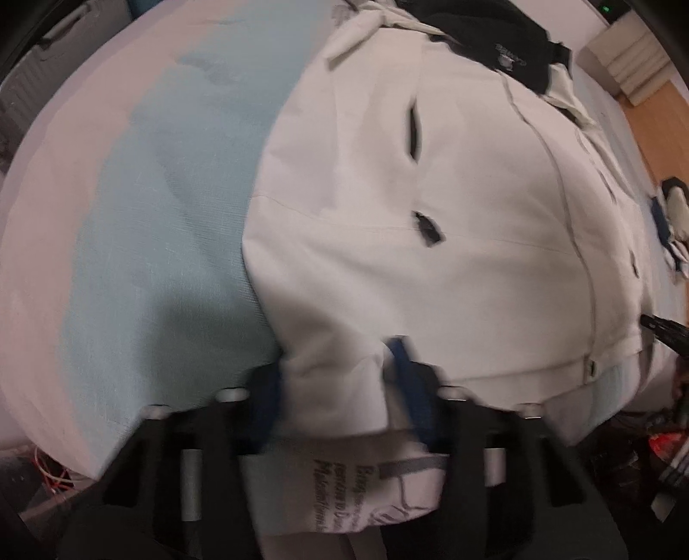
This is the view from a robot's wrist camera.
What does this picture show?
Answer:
It shows a robot gripper at the edge of a white jacket laid out on a pink and blue striped surface.
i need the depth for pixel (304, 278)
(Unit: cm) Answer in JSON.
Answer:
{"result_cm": 11.5}
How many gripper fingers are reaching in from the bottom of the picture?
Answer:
There are two gripper fingers at the bottom.
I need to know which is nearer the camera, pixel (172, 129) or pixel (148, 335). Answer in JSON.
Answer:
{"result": "pixel (148, 335)"}
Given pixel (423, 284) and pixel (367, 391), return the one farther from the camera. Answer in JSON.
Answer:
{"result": "pixel (423, 284)"}
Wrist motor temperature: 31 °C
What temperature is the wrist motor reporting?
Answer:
The wrist motor is at 31 °C.
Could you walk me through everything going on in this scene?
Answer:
A white jacket with a dark lining at its neck is spread out on a surface covered in pink and light blue stripes. A dark gripper with blue on its fingers is at the jacket's near edge, and another dark tool-like tip touches it from the right. A grey plastic item sits at the upper left, and there is a wooden-looking surface at the upper right.
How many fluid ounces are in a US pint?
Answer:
16 US fluid ounces
